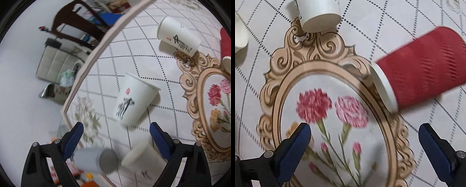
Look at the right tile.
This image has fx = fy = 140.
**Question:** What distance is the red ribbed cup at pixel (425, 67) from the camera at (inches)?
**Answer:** Approximately 4.9 in

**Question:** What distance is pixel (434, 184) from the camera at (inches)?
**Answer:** Approximately 7.3 in

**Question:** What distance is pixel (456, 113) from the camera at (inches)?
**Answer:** Approximately 7.7 in

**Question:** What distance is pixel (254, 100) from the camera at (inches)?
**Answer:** Approximately 7.1 in

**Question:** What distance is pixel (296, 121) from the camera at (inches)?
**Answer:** Approximately 7.2 in

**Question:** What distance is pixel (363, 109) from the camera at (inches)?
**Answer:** Approximately 7.4 in

